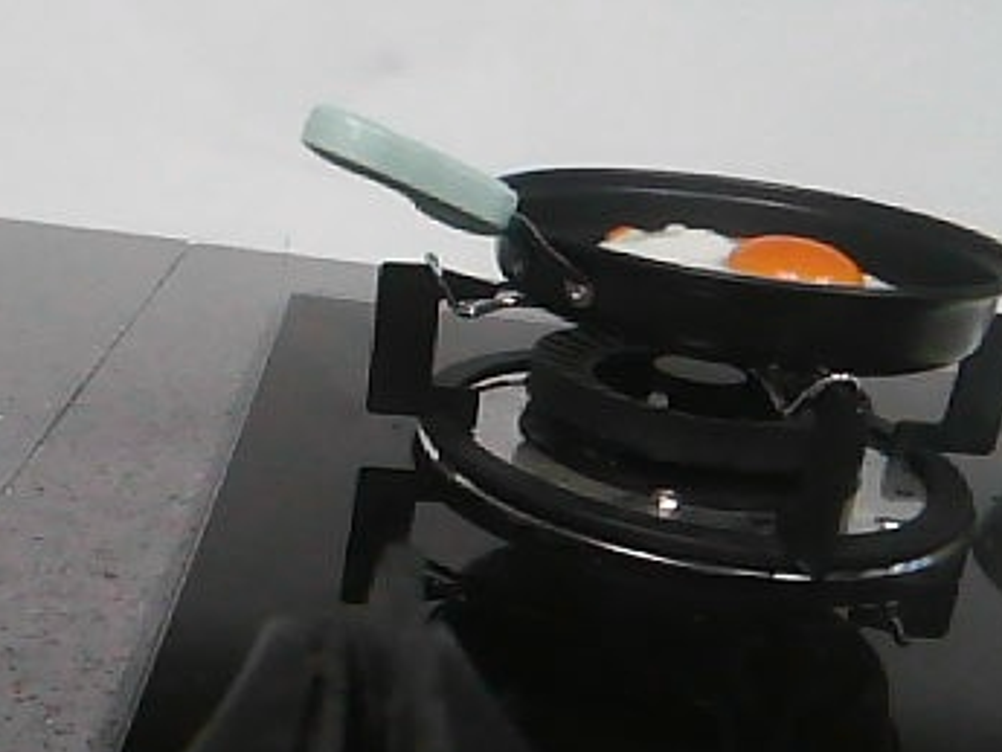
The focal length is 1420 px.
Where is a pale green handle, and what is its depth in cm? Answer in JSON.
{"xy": [405, 166], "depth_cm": 36.1}
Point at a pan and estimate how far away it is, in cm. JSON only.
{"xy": [762, 300], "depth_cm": 36.9}
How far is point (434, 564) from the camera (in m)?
0.391
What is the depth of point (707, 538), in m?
0.398
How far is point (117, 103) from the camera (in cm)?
71.6
